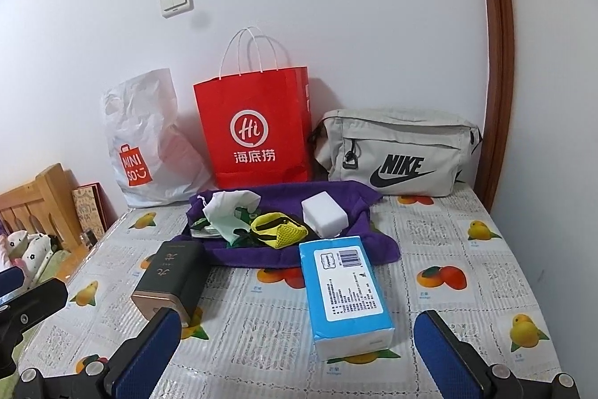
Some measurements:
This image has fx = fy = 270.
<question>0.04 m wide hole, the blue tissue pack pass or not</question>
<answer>Nope</answer>
